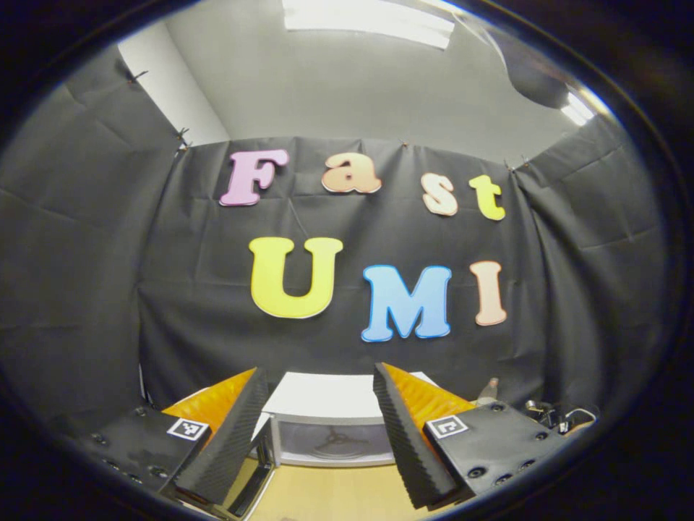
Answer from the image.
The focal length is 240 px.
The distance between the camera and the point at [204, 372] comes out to 26.1in.
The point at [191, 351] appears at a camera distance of 26.4in.
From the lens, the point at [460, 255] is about 35.7in away.
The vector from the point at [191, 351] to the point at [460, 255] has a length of 46.0in.
